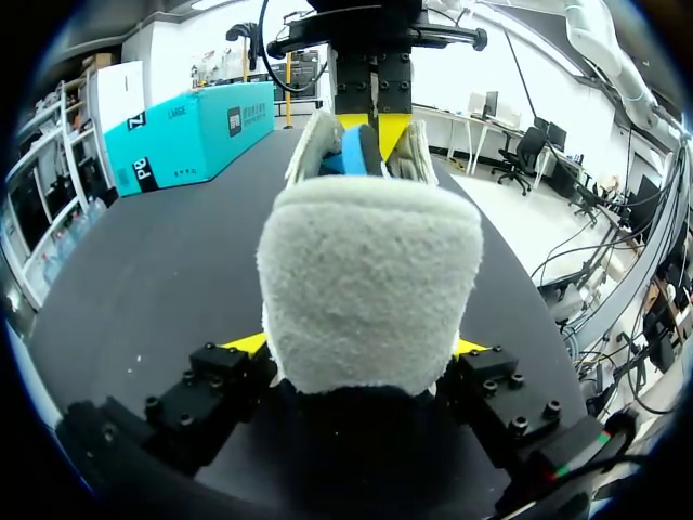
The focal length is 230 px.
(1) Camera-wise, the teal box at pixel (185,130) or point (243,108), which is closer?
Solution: That would be the teal box at pixel (185,130).
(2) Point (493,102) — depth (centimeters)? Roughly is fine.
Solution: Around 203 centimeters.
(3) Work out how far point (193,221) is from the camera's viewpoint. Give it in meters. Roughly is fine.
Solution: Depth: 0.22 meters.
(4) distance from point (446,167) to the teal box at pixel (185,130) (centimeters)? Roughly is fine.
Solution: About 298 centimeters apart.
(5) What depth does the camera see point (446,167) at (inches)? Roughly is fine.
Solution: That's 105 inches.
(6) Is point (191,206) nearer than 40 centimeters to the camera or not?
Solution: yes
